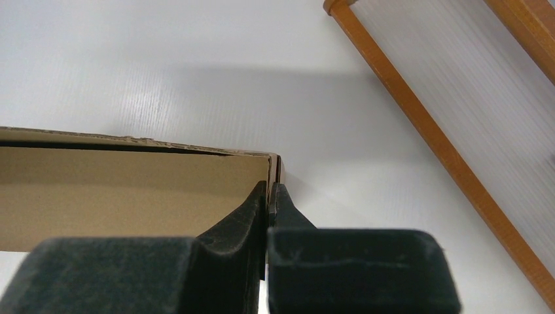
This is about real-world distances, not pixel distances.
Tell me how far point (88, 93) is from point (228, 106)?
0.586ft

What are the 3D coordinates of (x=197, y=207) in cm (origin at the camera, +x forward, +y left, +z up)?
(17.9, 5.4, -3.3)

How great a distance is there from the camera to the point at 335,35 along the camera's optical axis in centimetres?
36.3

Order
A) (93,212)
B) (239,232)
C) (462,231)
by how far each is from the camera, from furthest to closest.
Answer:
(462,231)
(93,212)
(239,232)

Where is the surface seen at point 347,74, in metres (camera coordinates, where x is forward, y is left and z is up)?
(0.357, -0.082, 0.102)

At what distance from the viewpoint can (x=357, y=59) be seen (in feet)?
1.178

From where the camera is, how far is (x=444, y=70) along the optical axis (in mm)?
354

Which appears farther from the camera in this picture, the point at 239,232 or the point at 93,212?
the point at 93,212

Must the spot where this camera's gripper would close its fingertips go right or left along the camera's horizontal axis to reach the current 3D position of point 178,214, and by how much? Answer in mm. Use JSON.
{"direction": "left", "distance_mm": 60}

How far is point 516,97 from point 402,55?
0.491 feet

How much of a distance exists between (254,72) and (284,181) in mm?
141

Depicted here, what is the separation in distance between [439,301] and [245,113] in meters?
0.335

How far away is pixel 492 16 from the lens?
0.362 metres

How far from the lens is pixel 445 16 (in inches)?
14.27

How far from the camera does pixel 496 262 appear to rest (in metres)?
0.327

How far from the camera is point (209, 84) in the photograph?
1.169 feet

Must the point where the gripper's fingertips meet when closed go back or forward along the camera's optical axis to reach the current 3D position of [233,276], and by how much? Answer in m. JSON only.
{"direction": "back", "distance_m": 0.101}

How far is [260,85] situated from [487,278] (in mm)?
352

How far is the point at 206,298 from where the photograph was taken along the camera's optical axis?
0.130ft

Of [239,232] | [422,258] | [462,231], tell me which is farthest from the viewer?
[462,231]

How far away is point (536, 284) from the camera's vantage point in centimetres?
30.9

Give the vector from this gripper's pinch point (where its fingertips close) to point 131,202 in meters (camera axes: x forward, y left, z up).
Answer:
(0.028, 0.090, -0.011)

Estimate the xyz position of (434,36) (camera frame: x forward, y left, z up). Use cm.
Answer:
(35.9, -19.4, 15.1)

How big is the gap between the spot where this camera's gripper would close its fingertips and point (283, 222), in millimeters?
60

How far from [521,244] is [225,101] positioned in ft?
1.256

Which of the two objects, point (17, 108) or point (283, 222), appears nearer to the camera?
point (283, 222)

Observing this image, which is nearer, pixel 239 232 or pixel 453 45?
pixel 239 232
